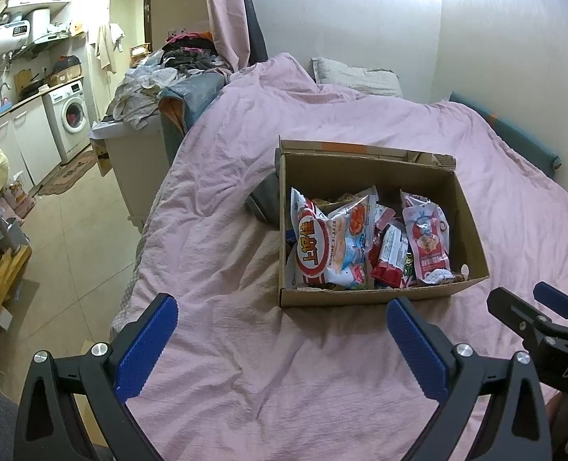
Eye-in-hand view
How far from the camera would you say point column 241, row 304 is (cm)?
29.8 cm
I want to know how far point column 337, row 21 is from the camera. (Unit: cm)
119.6 cm
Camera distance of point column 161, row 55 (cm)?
75.4 cm
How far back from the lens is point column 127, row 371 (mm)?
58 mm
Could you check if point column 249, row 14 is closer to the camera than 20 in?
no
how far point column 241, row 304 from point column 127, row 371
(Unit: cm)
24.5 cm
